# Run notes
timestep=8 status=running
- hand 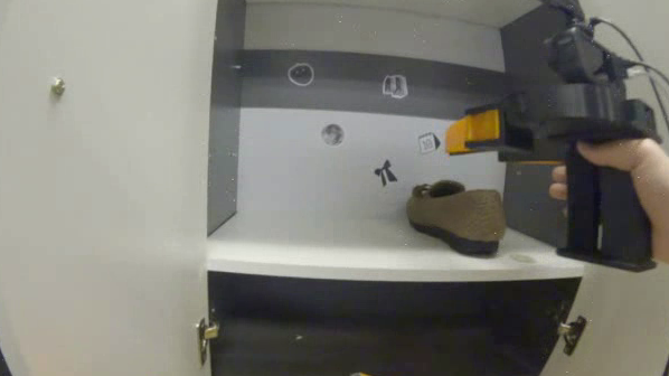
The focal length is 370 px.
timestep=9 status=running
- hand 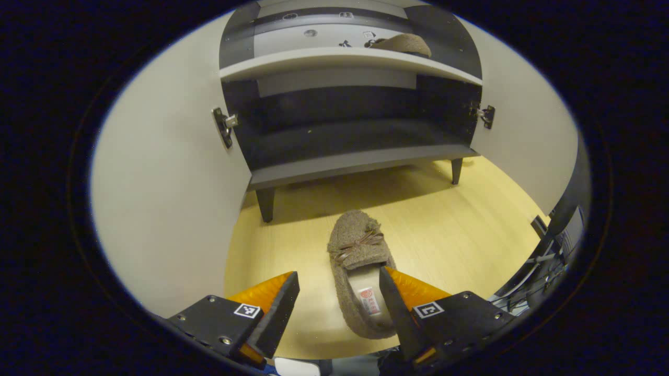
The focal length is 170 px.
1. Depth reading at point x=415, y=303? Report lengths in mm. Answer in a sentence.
The camera is 66 millimetres from point x=415, y=303.
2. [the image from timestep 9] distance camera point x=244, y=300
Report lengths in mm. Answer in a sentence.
It's about 67 millimetres away.
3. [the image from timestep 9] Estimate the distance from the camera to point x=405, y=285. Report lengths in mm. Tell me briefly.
Estimated at 93 millimetres.
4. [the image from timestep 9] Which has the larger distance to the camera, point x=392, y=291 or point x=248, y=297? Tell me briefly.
Point x=392, y=291, I'd say.
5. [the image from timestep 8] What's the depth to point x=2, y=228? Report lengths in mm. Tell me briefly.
Looks like 83 millimetres.
